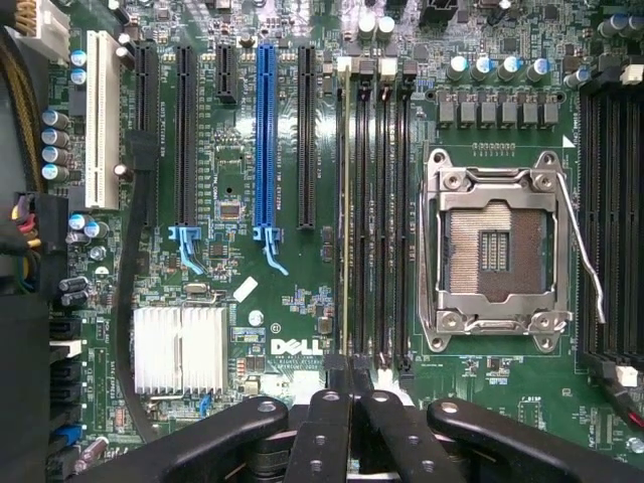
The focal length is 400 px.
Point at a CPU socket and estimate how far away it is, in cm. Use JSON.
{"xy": [493, 246], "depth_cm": 20.1}
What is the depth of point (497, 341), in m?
0.20
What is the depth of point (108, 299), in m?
0.21
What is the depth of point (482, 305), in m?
0.20
